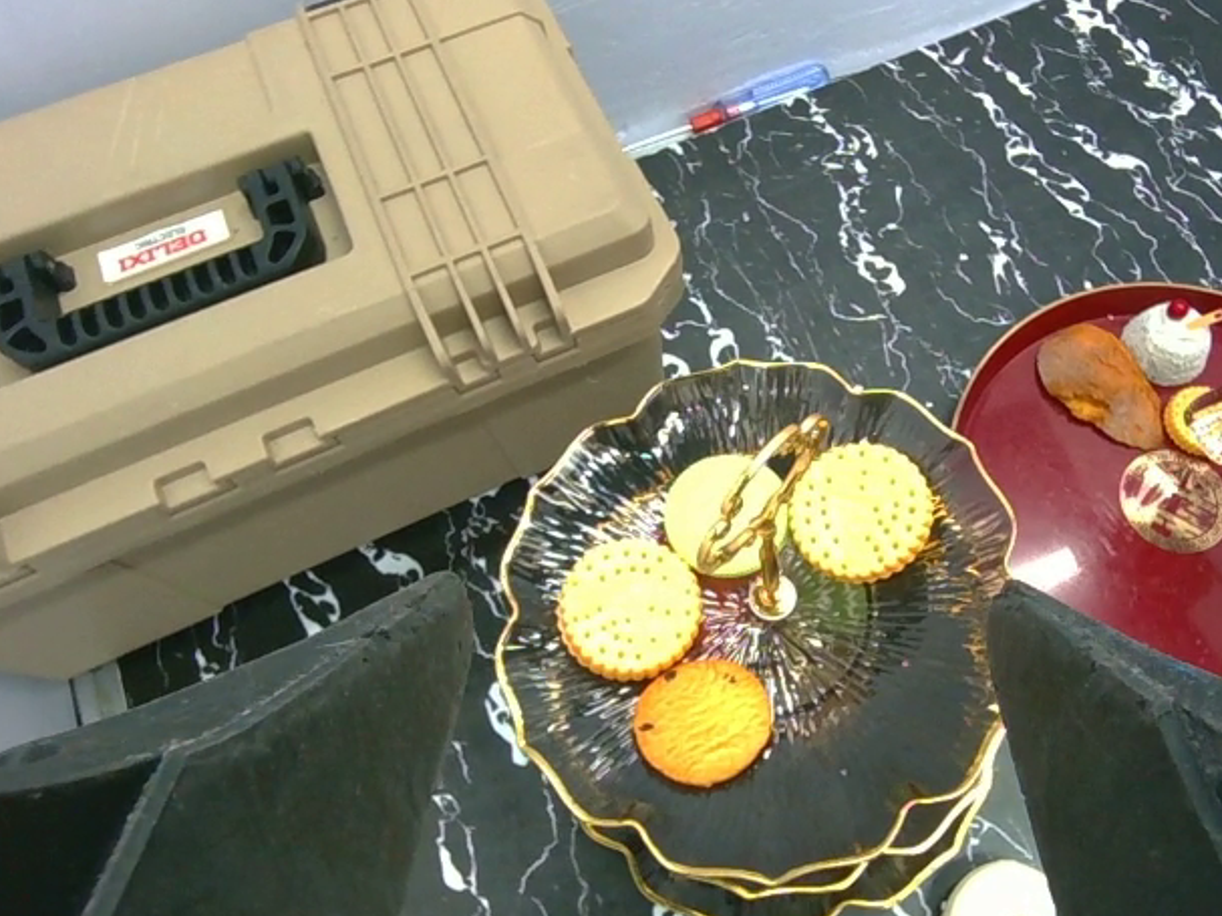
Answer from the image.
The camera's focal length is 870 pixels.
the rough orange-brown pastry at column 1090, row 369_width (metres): 0.052
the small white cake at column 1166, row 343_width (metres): 0.042
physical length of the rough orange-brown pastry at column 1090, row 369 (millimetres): 101
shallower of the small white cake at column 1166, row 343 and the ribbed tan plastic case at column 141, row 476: ribbed tan plastic case
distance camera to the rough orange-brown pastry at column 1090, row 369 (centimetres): 57.2
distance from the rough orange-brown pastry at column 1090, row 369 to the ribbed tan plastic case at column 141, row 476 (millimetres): 534
